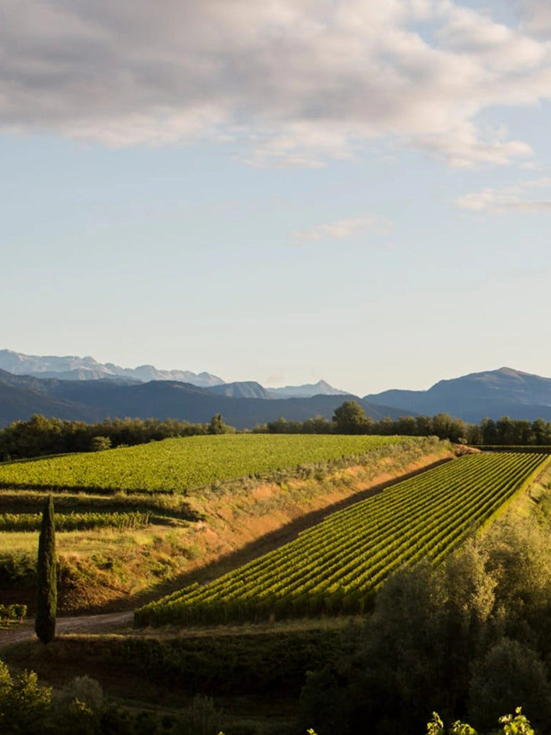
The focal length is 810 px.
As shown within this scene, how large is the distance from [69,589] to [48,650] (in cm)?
766

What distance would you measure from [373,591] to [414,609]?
1062 cm

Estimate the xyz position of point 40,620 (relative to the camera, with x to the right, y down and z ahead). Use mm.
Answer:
(-10139, 10985, 36364)

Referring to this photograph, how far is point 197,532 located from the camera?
5643 cm

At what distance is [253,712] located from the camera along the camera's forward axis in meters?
31.5

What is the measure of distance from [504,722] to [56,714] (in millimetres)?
13314

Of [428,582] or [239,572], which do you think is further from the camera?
[239,572]

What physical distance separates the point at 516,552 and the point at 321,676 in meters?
9.30

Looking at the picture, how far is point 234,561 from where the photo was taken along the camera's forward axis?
181 feet

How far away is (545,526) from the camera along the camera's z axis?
43.4 m

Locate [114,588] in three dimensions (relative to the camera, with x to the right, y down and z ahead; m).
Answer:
(-8.69, 12.08, 45.41)

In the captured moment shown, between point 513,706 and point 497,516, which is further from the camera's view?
point 497,516

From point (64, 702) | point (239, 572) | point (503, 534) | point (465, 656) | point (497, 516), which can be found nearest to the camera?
point (64, 702)

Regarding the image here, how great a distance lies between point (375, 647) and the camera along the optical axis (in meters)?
29.1

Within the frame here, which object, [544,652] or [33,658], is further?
[33,658]

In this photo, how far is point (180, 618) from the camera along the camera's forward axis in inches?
1495

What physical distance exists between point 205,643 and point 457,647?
11183 millimetres

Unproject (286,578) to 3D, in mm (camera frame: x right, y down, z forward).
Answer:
(591, 11048, 42857)

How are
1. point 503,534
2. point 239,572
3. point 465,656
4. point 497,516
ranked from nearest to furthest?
point 465,656 < point 503,534 < point 239,572 < point 497,516

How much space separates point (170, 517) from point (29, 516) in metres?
10.1

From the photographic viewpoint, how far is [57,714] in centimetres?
2313

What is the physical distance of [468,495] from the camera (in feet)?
248

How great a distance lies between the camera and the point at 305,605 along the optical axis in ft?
125
